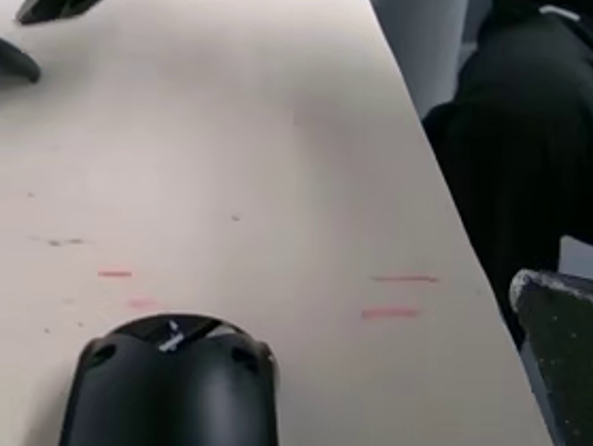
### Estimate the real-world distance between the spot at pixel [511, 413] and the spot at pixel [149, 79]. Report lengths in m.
It comes to 0.260 m.

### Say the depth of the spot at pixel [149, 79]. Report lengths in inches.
Approximately 17.0 in.

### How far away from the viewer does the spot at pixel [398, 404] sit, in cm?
The depth is 25.4 cm.

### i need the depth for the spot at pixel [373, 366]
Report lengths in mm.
Depth: 267 mm.

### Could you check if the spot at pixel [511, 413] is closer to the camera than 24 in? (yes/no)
Yes

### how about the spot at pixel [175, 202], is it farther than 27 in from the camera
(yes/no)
No

